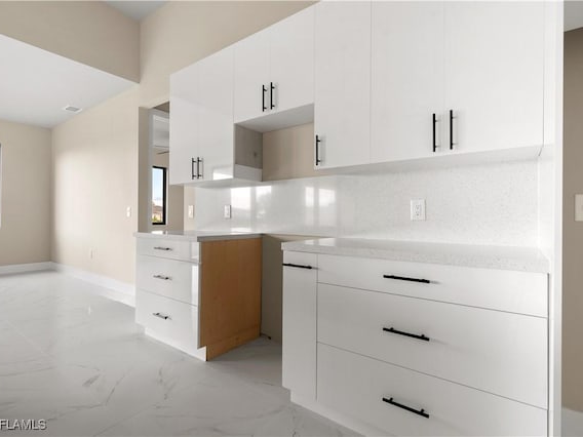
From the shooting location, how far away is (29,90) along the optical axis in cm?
440

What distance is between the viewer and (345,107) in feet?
5.87

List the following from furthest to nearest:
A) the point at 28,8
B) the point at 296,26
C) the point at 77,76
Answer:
the point at 77,76
the point at 28,8
the point at 296,26

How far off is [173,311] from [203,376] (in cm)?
57

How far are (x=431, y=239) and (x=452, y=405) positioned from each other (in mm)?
868

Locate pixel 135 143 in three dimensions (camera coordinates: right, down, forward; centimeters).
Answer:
(-192, -93, 410)

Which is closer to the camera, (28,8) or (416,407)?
(416,407)

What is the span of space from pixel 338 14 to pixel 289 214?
137cm

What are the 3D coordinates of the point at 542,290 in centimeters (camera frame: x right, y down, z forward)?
(83, 24, 104)

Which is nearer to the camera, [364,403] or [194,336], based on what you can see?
[364,403]

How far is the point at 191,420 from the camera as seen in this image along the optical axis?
1.64 m

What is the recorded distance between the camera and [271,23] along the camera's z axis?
2645mm

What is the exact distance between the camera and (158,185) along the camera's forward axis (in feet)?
27.5

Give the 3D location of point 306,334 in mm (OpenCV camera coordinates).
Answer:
(78, 595, 1656)

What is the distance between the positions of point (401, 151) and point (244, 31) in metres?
2.04

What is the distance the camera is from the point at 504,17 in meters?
1.31

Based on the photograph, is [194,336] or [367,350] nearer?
[367,350]

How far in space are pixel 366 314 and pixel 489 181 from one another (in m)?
0.95

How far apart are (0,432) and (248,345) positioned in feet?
4.70

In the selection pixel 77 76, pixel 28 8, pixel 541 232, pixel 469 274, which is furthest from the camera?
pixel 77 76

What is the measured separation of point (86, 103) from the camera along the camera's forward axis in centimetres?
477

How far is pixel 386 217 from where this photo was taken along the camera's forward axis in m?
2.01

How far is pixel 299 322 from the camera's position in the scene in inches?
66.5
